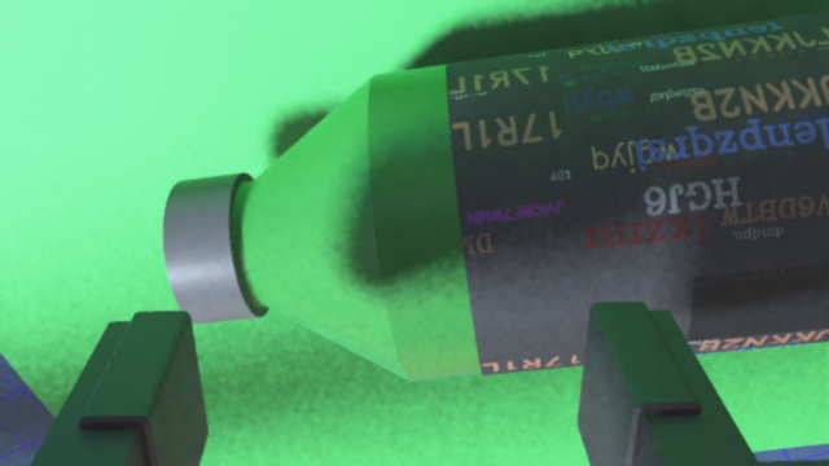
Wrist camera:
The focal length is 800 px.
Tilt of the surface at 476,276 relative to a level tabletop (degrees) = 21
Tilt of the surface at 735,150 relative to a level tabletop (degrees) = 49
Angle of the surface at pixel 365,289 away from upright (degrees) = 53
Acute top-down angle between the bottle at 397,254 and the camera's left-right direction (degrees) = 9
